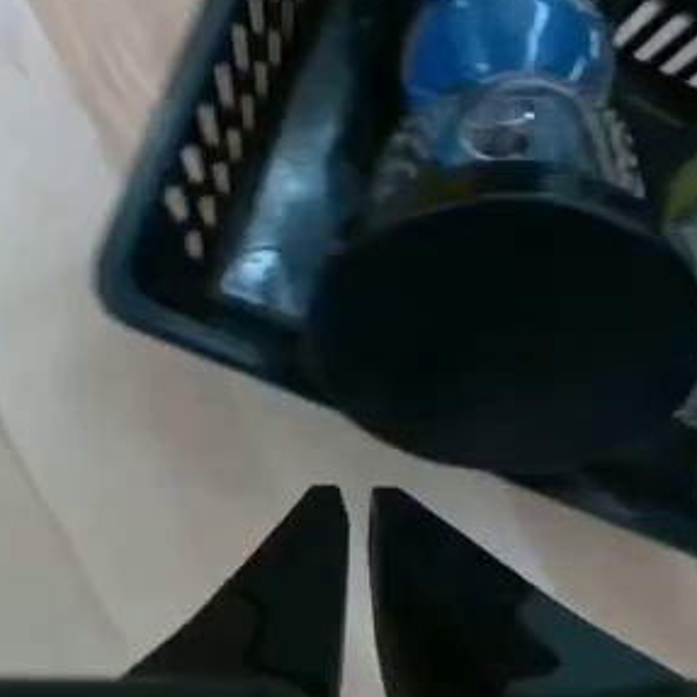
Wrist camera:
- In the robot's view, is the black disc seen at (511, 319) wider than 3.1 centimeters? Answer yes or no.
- yes
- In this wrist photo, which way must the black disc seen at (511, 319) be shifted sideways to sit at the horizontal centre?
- left
